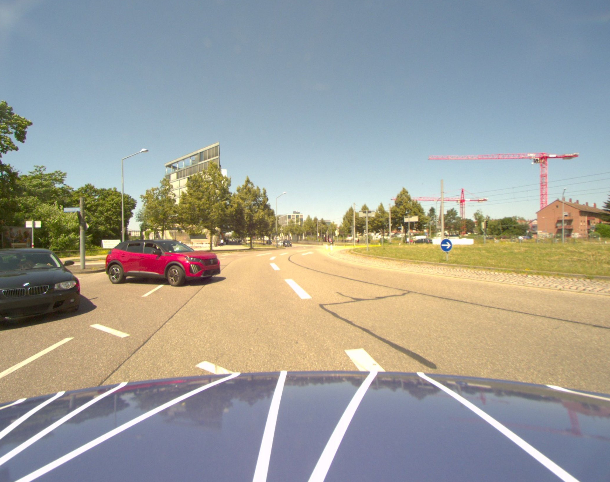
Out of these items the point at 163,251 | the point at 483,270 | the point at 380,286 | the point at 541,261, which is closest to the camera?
the point at 380,286

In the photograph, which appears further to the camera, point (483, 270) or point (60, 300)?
point (483, 270)

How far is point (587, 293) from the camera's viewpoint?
7113 millimetres

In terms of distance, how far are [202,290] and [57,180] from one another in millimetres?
61553

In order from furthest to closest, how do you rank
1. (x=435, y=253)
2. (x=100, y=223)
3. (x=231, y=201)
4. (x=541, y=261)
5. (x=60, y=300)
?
(x=100, y=223) → (x=231, y=201) → (x=435, y=253) → (x=541, y=261) → (x=60, y=300)

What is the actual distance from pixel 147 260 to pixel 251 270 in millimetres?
5361

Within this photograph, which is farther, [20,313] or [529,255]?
[529,255]

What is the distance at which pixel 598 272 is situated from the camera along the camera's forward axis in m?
9.10

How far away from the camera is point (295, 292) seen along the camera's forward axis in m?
7.78

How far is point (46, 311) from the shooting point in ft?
15.1

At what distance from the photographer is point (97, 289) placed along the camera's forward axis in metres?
8.59

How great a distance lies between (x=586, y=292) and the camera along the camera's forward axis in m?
7.19

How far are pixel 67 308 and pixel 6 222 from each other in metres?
31.0

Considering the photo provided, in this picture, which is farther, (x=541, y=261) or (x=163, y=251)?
(x=541, y=261)

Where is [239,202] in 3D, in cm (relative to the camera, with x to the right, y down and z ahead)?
(-927, -537, 3635)

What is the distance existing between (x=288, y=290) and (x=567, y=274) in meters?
8.47

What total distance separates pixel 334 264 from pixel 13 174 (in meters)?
29.4

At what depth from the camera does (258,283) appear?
9391mm

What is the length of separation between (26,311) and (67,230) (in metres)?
39.1

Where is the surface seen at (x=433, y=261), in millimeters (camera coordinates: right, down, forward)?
(6061, 965, 13368)

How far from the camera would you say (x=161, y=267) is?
8.27m

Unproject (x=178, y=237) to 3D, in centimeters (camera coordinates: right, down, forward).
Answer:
(-3049, -90, 6104)

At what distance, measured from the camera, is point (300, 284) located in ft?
29.4
